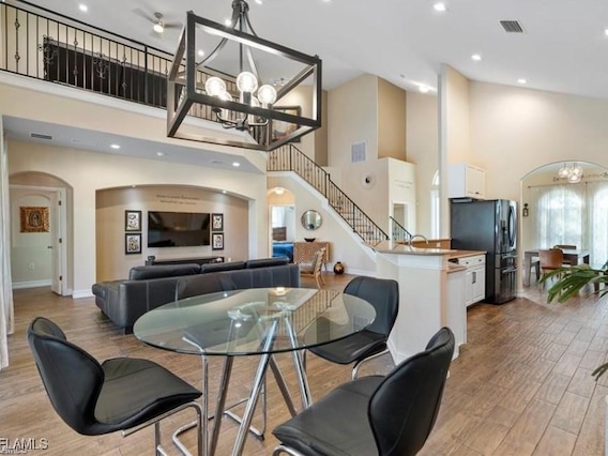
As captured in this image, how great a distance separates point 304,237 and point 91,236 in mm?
5152

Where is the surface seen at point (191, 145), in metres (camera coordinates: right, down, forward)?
(-2.11, -1.56, 6.37)

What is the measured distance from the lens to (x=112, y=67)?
747 cm

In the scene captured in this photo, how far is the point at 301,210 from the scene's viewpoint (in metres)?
9.67

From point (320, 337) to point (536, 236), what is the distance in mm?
10837

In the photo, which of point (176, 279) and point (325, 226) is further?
point (325, 226)

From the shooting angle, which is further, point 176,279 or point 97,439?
point 176,279

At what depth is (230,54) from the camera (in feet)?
28.2

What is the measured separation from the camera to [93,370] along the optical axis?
1324 mm

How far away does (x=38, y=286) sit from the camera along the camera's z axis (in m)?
7.66

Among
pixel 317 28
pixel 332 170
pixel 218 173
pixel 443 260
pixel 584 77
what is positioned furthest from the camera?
pixel 332 170

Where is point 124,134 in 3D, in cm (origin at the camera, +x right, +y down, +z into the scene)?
(-289, -152, 553)

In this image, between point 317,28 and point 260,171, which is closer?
point 317,28

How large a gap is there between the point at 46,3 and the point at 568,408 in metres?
9.57

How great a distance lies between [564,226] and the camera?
9301 millimetres

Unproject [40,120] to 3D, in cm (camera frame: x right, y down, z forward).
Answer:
(-368, -151, 483)

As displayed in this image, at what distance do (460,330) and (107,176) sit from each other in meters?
6.86

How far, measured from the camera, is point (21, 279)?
24.5 feet

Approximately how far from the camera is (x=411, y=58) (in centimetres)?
617

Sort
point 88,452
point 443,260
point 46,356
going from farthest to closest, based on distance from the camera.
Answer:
point 443,260 > point 88,452 > point 46,356

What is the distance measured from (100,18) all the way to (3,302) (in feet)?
20.2

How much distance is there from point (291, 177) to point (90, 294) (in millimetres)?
5612

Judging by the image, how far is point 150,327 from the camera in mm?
1889
